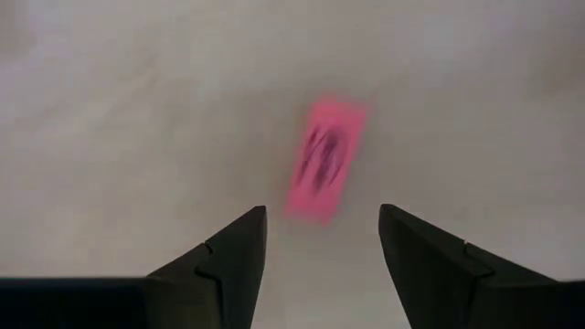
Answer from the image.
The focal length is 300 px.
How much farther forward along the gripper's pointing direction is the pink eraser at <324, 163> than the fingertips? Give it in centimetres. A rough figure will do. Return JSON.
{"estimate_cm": 2}

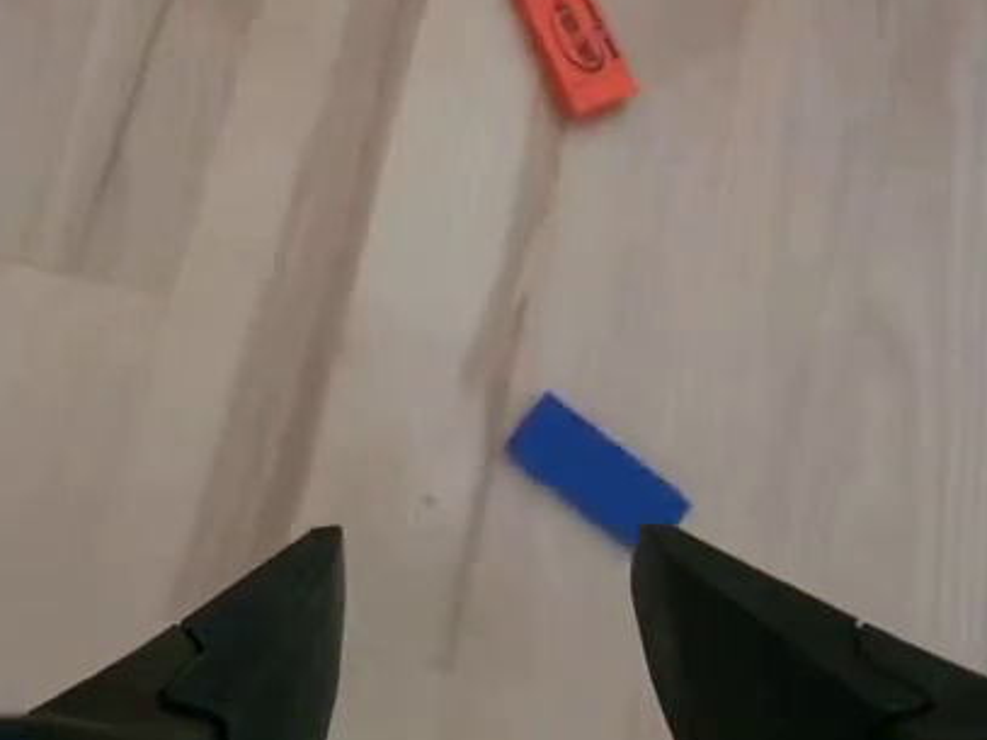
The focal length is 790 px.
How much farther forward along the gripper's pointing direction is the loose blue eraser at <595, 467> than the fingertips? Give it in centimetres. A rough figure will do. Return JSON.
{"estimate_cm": 9}

